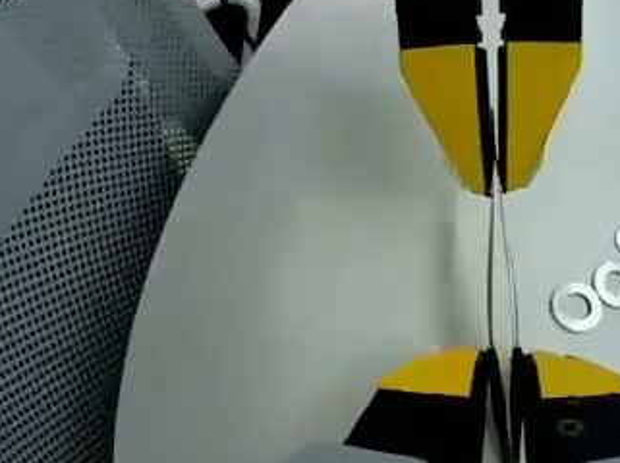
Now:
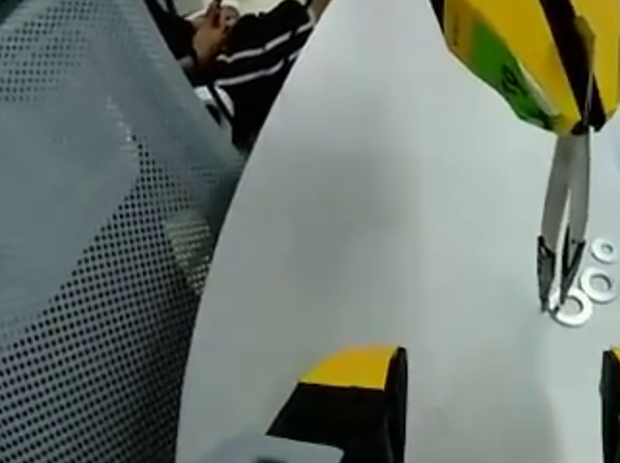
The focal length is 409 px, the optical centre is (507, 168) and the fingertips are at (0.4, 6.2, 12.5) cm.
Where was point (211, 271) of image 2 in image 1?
[179, 195]
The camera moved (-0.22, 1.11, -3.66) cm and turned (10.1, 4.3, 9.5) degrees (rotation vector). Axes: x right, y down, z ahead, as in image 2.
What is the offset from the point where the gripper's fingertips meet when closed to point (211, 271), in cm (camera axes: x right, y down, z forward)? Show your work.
In image 1: (179, 195)
Lens distortion: too large to triangulate
Depth by eye ≈ 14.9 cm
Right of the camera ≈ -13.8 cm
Down from the camera ≈ 4.8 cm
Offset = (right, down, depth) − fingertips = (-13.8, 4.8, 14.9) − (0.4, 6.2, 12.5) = (-14.2, -1.4, 2.4) cm
Between the fingers? no
